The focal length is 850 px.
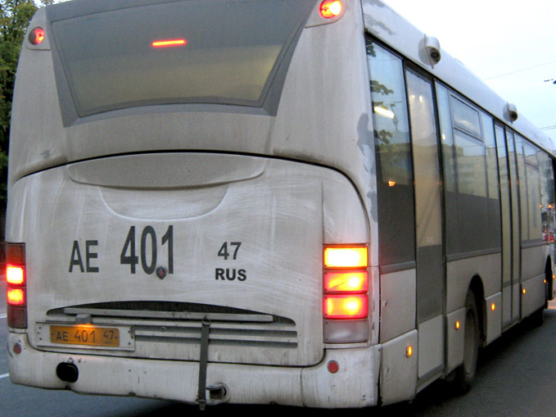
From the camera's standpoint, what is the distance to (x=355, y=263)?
504cm

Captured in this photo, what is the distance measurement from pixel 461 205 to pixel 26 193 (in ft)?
12.2

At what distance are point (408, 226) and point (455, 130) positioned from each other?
202cm

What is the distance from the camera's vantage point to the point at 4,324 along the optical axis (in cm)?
1349

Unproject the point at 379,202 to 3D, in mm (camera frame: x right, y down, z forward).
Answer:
(632, -36, 5251)

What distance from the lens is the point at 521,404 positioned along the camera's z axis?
7.60 meters

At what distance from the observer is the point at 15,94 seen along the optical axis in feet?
20.6

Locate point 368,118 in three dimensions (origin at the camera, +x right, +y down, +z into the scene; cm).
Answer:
(56, -56, 522)

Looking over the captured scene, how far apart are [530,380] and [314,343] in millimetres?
4591

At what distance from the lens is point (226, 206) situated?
526 centimetres

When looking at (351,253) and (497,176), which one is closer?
(351,253)

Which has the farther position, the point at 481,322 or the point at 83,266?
the point at 481,322

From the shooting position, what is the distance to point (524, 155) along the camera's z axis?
11.6 meters

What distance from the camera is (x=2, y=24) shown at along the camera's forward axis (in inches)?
1243

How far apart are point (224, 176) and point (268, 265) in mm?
624

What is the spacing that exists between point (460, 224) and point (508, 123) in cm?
363

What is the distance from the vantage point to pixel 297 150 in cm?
516

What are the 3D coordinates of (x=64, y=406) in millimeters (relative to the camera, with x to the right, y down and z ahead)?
(-1854, 1719, 7412)

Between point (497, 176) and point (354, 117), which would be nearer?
point (354, 117)

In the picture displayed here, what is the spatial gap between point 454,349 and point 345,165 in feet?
8.98

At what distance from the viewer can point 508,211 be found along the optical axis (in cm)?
993
